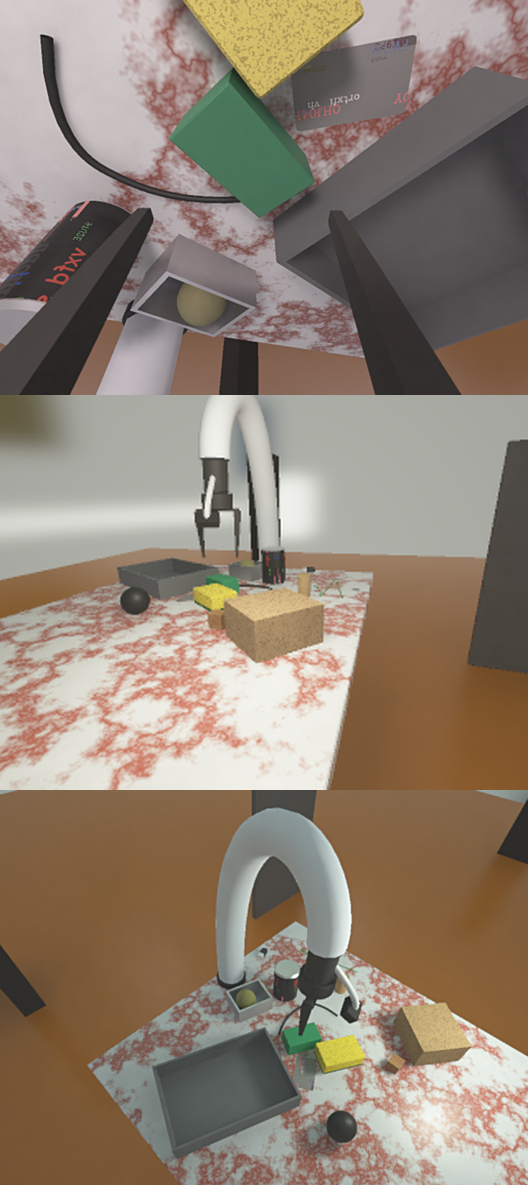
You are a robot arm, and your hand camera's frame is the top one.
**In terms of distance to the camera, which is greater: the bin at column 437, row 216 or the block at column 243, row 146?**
The bin

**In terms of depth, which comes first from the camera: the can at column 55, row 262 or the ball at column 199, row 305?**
The can

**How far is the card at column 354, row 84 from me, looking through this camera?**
18.8 centimetres

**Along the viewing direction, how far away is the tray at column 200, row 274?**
25.9 centimetres

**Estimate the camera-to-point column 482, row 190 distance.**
24.8 centimetres

